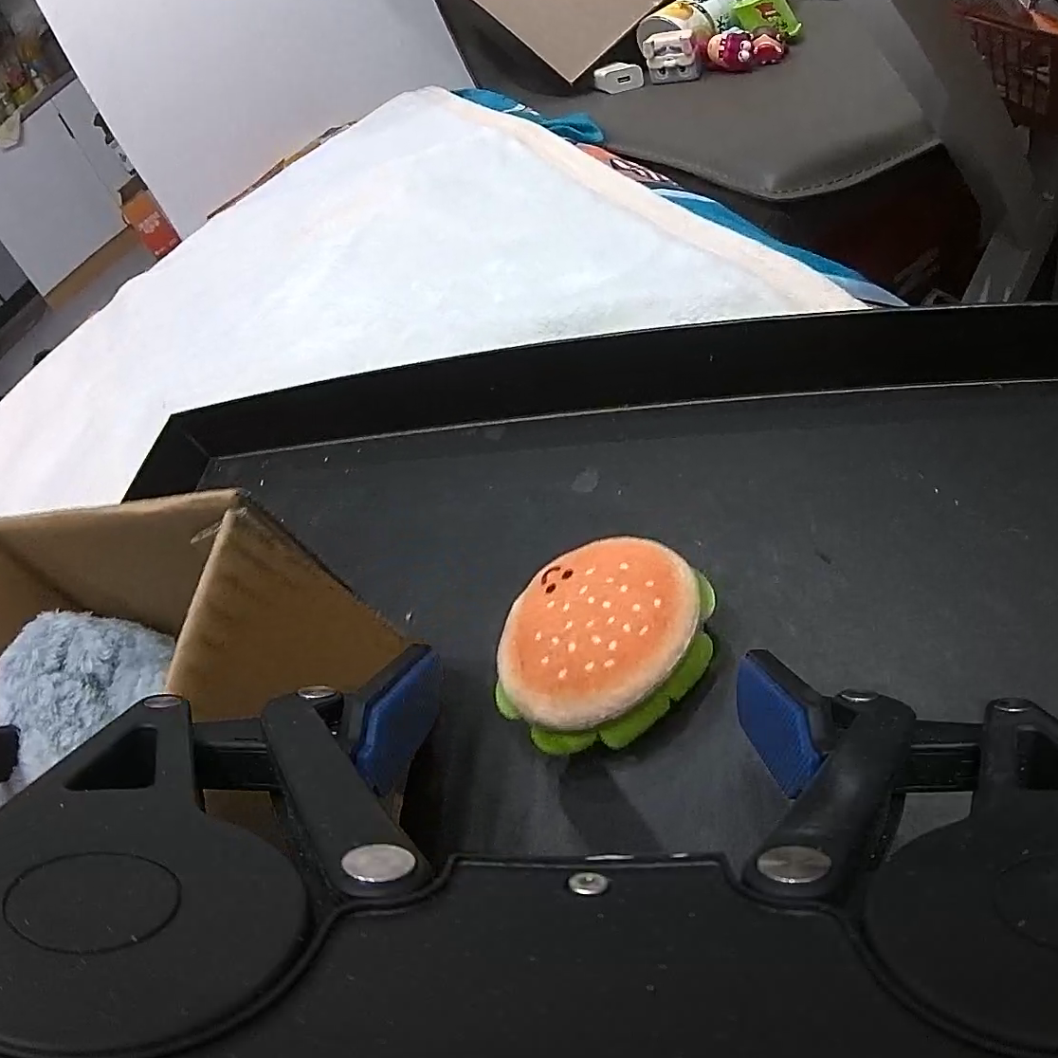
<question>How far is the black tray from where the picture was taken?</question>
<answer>about 0.198 m</answer>
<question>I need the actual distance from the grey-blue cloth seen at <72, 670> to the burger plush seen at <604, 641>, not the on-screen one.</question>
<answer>about 0.170 m</answer>
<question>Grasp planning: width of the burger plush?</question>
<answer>about 0.060 m</answer>
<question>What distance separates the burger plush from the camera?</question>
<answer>about 0.177 m</answer>
